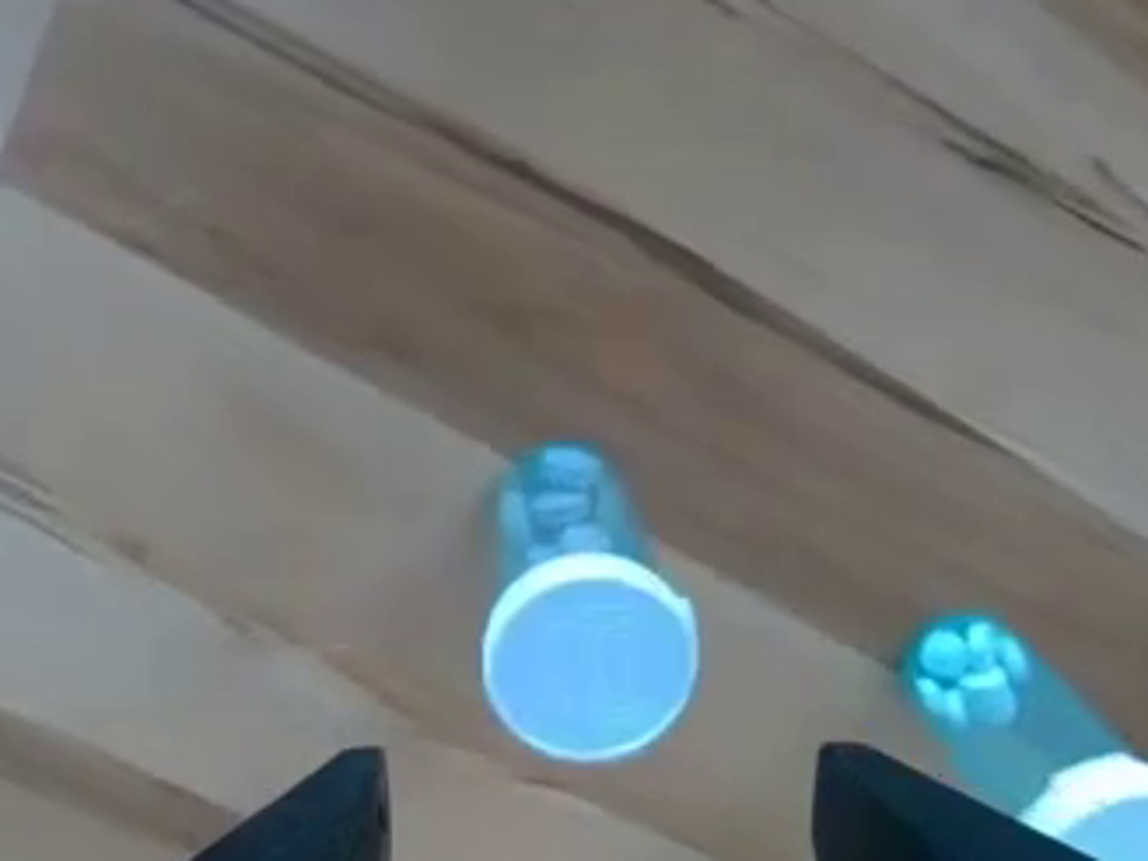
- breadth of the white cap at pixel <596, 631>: 3cm.
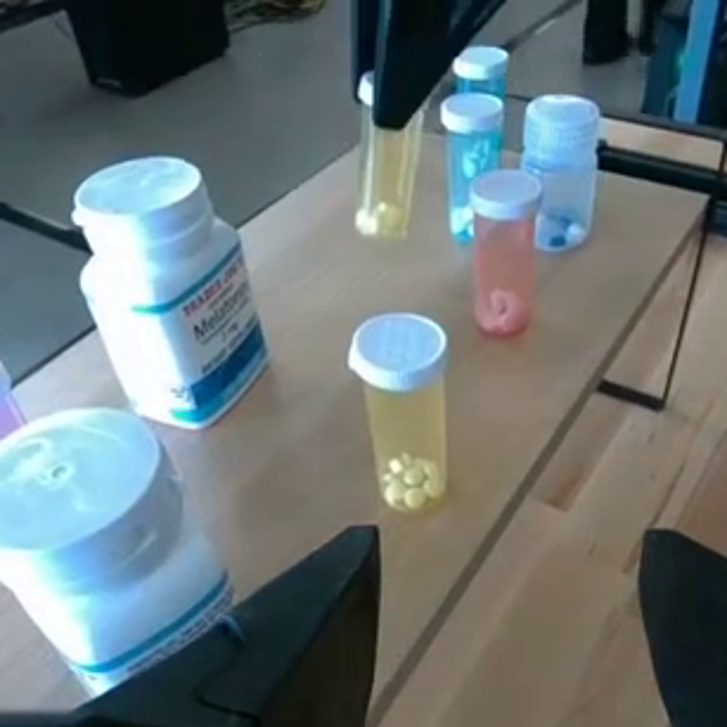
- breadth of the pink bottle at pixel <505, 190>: 2cm.
